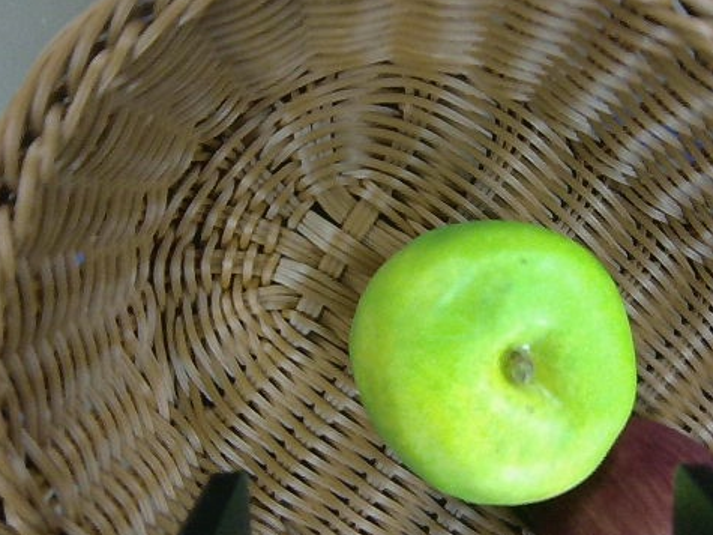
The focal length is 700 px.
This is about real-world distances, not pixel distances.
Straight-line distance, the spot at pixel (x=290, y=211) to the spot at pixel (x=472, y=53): eight centimetres.
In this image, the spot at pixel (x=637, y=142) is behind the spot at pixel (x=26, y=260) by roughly five centimetres.
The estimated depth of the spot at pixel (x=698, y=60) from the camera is nineteen centimetres.
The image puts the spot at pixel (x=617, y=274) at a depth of twenty-five centimetres.
